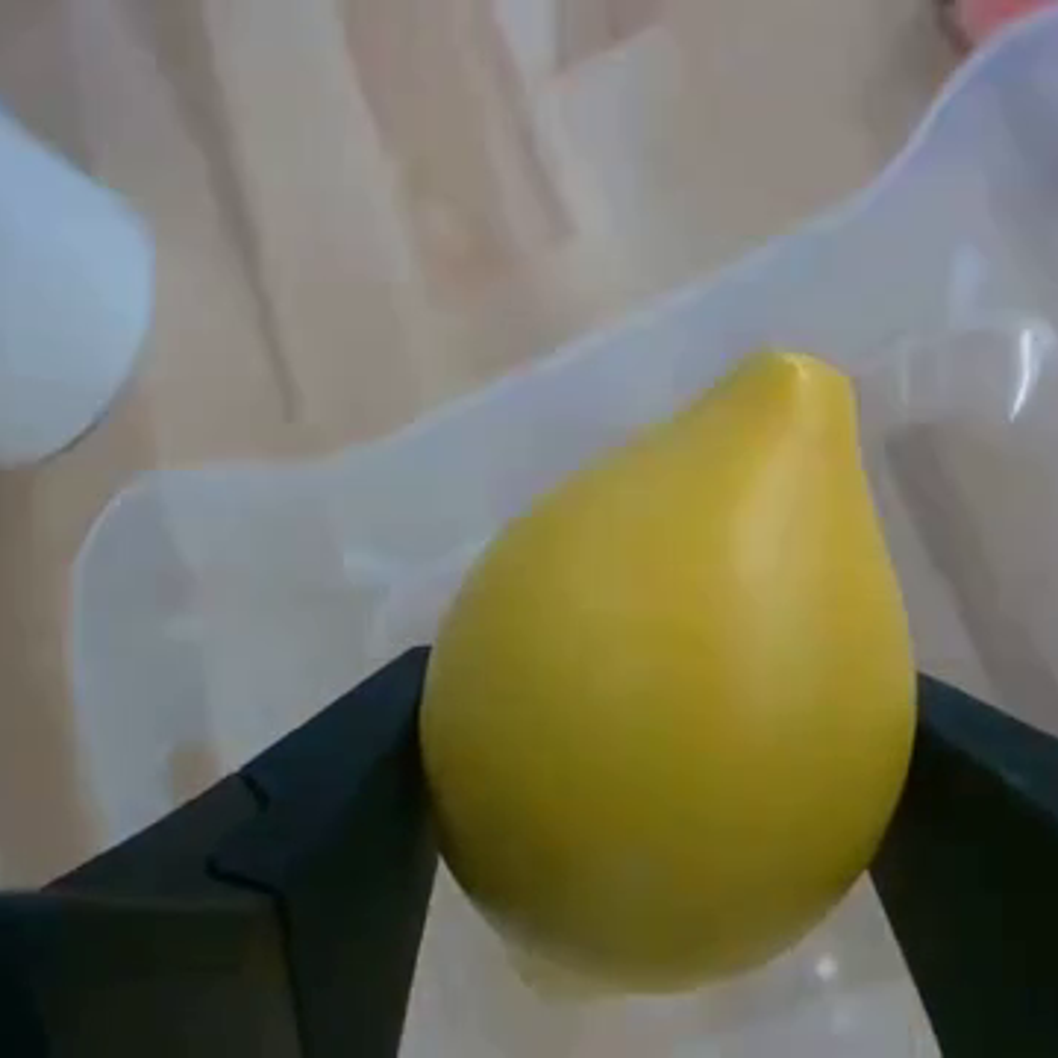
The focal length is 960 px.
**Question:** Tell me the width of the yellow lemon-like fruit seen at column 674, row 686 in the real world.
[1] 2.2 centimetres
[2] 4.2 centimetres
**Answer:** 2

